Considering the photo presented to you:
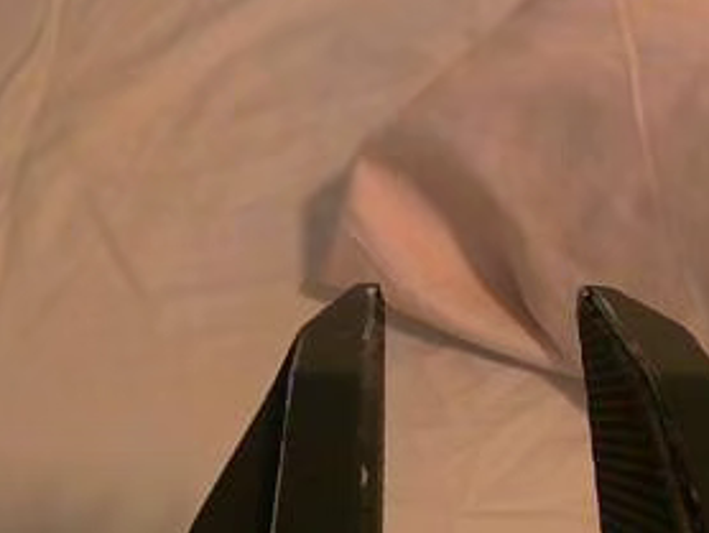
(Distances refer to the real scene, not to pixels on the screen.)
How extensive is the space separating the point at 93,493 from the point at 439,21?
1.008ft

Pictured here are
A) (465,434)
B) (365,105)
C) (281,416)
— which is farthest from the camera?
(365,105)

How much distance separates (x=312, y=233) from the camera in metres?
0.505

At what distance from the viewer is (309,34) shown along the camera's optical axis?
58.8 cm

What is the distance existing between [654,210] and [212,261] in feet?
0.755

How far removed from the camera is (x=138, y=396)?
0.472 meters

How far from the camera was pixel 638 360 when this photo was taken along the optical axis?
9.2cm

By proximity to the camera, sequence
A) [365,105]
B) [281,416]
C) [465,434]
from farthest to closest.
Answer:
[365,105] → [465,434] → [281,416]

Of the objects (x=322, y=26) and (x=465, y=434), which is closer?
(x=465, y=434)

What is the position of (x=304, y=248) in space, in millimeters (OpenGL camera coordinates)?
(-23, 8, -501)

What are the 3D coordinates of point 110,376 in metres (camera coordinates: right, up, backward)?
(-0.110, -0.049, -0.481)

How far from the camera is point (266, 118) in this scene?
55.6 cm

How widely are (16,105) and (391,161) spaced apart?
0.267 m

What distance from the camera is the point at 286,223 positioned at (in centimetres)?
51.2

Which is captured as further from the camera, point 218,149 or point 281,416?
point 218,149

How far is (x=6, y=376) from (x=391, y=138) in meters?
0.214

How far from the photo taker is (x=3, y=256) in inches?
20.82

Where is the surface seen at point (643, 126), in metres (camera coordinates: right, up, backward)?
(0.100, 0.048, -0.353)

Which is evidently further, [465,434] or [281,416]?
[465,434]

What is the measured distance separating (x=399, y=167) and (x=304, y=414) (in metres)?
0.342

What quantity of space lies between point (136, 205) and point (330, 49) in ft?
0.456

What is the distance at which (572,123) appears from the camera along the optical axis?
369mm

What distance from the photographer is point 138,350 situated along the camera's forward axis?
48.6cm
